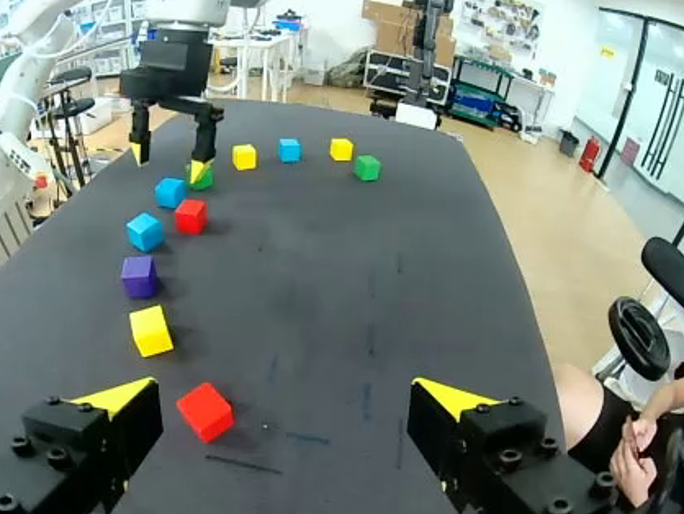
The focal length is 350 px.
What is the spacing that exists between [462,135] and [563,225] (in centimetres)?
144.7

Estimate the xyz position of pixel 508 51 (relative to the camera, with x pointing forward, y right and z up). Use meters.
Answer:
(3.449, 2.189, 2.568)

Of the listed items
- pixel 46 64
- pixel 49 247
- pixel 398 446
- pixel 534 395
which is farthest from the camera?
pixel 46 64

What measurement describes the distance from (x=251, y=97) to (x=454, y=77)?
235.2cm

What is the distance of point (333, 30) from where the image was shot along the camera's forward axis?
11.329 feet

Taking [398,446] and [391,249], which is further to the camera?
[391,249]

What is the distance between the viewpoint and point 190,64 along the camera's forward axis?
0.307 m

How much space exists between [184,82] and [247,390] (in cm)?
32.0

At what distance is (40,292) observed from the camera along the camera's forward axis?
0.279 m

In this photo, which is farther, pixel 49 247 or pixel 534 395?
pixel 49 247

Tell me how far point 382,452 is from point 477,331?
0.175 metres

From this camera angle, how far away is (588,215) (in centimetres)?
245.6

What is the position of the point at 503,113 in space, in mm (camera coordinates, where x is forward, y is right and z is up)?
(3730, 2059, 1768)

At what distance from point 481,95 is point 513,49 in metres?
0.940

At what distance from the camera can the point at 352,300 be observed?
0.357 metres

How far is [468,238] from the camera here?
0.480m

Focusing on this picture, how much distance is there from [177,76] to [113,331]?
0.893 feet

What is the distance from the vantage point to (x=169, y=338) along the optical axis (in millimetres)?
261

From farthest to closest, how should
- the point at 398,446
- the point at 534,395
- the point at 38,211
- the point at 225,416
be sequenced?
the point at 38,211 > the point at 534,395 > the point at 398,446 > the point at 225,416

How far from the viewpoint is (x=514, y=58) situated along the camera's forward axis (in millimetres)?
3489

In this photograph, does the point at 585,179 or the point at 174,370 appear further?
the point at 585,179

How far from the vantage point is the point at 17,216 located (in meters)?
0.505

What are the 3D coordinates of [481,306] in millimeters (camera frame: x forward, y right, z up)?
(381, 165, -57)
